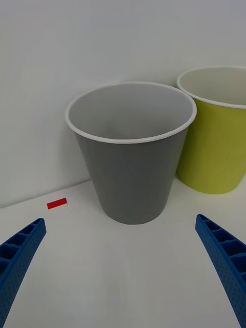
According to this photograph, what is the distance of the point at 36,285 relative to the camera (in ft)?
1.109

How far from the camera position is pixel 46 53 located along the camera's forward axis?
330 millimetres

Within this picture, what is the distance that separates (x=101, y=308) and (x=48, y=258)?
0.133m

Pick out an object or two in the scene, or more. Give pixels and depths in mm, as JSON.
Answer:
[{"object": "gray bin", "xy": [132, 153], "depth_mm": 267}, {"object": "small red marker", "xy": [56, 203], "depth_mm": 470}]

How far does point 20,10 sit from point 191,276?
49.0 centimetres

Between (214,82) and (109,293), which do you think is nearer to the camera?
(109,293)

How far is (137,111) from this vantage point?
1.401 ft

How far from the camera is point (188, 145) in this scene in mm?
419

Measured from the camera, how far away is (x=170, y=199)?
46.3 cm

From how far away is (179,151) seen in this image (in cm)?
31.9

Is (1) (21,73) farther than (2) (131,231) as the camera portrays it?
No

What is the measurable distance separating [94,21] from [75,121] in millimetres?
169

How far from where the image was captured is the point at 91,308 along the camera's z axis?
30.9cm

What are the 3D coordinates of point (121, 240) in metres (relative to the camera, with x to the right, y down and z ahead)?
(-0.002, 0.147, 0.394)

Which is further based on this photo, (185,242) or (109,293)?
(185,242)

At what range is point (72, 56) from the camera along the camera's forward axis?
1.140 feet

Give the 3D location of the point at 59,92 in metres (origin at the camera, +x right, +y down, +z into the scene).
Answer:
(-0.116, -0.135, 0.370)

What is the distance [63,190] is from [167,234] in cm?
27.0
